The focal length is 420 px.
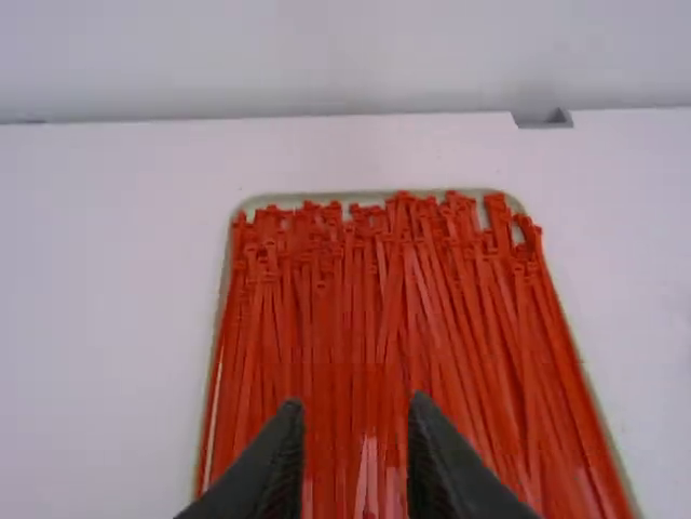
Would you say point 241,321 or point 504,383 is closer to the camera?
point 504,383

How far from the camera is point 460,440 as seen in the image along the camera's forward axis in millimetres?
70

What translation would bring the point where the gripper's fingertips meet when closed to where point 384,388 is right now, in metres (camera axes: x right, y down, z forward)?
(0.019, 0.047, 0.181)

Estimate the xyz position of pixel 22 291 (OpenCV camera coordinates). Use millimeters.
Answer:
(-263, 22, 329)

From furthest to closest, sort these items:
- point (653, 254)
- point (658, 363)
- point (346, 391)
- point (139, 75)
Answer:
1. point (139, 75)
2. point (653, 254)
3. point (658, 363)
4. point (346, 391)

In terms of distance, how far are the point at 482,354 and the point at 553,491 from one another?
0.295ft

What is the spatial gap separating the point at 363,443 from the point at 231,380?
0.319ft

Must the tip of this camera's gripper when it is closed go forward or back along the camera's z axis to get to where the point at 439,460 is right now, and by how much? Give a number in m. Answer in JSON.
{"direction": "back", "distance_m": 0.019}

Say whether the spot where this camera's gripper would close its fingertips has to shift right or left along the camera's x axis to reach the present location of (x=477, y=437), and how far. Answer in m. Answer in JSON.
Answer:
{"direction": "right", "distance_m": 0.076}

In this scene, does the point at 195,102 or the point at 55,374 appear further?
the point at 195,102

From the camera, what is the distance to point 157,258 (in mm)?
349

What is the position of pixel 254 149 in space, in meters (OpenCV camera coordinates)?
(-0.104, -0.117, 0.435)

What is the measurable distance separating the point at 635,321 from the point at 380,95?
0.339 m

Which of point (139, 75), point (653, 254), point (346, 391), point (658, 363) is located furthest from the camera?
point (139, 75)

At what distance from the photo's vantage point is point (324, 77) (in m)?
0.456

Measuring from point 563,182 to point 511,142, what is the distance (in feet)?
0.235

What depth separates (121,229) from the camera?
1.205 ft

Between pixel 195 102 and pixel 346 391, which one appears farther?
pixel 195 102

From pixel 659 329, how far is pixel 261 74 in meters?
0.439

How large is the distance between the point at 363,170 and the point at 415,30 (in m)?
0.152

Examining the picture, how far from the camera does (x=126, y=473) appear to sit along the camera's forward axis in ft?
0.838

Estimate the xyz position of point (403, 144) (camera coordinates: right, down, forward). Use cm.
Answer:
(5.1, -12.6, 44.5)

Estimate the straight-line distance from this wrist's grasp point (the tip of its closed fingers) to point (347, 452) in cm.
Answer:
18.1

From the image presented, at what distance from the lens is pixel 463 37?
1.414 feet

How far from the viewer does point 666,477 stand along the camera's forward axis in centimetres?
26.4

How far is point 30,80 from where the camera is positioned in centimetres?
43.6

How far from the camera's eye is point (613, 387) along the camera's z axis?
0.296 metres
